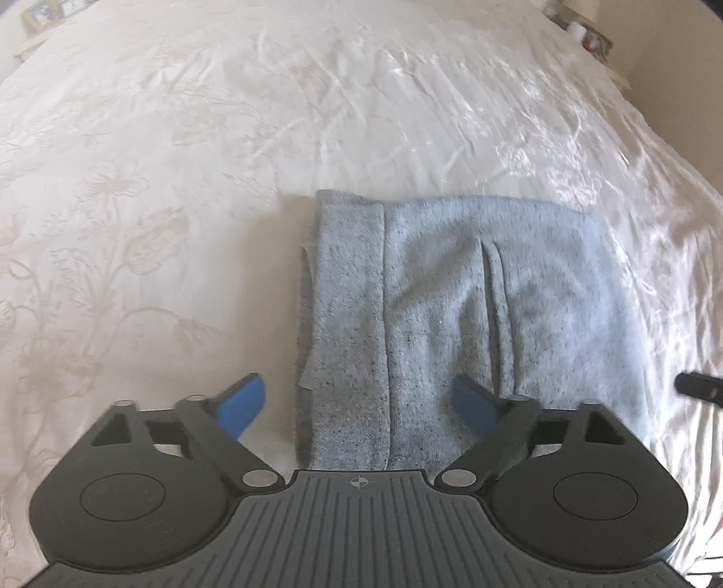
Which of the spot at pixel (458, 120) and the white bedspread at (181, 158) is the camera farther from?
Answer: Comparing how far the spot at pixel (458, 120) and the white bedspread at (181, 158) are from the camera, the farther is the spot at pixel (458, 120).
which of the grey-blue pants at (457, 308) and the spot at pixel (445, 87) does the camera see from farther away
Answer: Seen from the camera, of the grey-blue pants at (457, 308) and the spot at pixel (445, 87) the further one is the spot at pixel (445, 87).
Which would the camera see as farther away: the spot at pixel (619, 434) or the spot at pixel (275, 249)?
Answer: Of the spot at pixel (619, 434) and the spot at pixel (275, 249), the one with the larger depth is the spot at pixel (275, 249).
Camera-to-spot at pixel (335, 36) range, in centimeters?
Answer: The camera's distance to the spot at pixel (335, 36) comes out to 36.8 centimeters.
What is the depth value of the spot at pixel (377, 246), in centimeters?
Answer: The camera depth at the spot at pixel (377, 246) is 21.5 centimeters.
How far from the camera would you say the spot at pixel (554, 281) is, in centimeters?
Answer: The z-distance from the camera to the spot at pixel (554, 281) is 23.1 centimeters.
